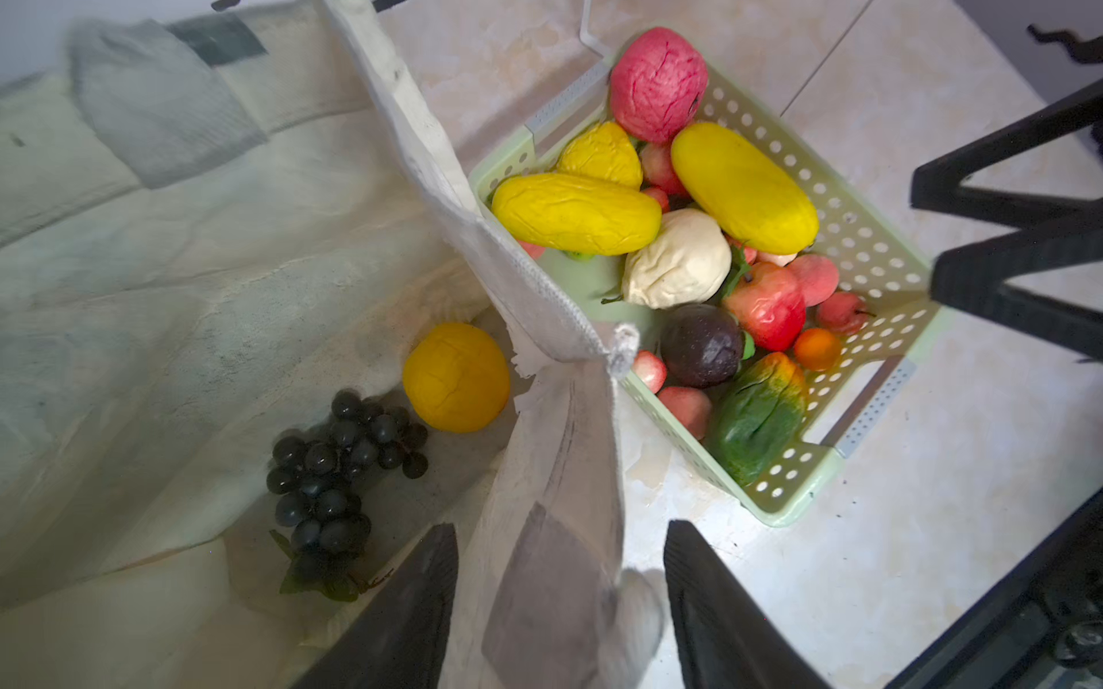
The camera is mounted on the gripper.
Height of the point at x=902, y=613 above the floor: 0.000m
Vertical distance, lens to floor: 0.324m
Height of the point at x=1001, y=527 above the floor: 0.000m
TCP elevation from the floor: 0.222m
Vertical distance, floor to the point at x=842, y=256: 0.041m
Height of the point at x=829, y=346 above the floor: 0.035m
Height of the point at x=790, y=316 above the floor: 0.044m
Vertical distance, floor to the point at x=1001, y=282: 0.228m
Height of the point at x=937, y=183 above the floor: 0.190m
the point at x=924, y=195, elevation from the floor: 0.185m
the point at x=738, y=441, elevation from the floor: 0.077m
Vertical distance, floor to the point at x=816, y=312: 0.017m
